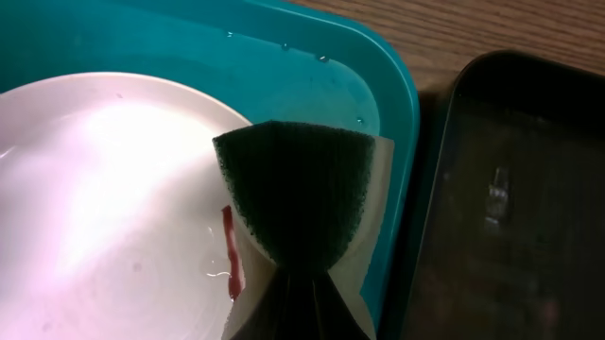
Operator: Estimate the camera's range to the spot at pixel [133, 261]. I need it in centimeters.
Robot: 14.5
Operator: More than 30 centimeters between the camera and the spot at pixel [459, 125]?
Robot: no
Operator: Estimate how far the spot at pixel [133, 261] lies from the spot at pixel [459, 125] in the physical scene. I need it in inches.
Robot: 7.0
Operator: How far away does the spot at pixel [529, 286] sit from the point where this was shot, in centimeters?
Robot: 16.2
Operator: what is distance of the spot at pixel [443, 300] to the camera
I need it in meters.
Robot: 0.157
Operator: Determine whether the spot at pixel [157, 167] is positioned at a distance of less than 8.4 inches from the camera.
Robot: yes
